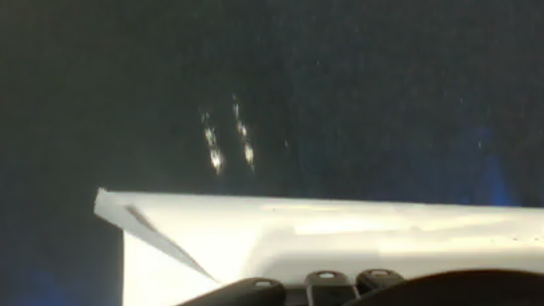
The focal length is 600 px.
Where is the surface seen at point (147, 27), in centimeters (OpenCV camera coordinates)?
(-6.0, -6.1, 28.6)

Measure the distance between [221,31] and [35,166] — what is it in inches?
4.28

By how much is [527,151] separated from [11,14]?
252 mm

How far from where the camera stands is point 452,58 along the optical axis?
0.950ft

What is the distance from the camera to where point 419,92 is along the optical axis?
0.943ft

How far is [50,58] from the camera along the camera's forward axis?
283mm

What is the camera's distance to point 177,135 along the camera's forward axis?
28.2cm

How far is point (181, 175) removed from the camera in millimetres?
280

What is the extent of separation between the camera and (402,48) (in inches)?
11.38

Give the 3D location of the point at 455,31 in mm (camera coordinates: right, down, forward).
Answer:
(86, -58, 291)

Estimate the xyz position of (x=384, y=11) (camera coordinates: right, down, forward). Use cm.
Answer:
(5.3, -6.8, 29.0)

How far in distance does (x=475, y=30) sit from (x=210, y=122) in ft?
0.43

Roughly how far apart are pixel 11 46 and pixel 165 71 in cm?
7.6

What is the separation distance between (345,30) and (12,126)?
0.17 m

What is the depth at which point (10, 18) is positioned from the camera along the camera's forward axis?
28.4cm

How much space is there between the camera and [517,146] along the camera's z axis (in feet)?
0.94

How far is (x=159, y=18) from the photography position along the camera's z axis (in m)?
0.29

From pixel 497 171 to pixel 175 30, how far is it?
0.537 ft
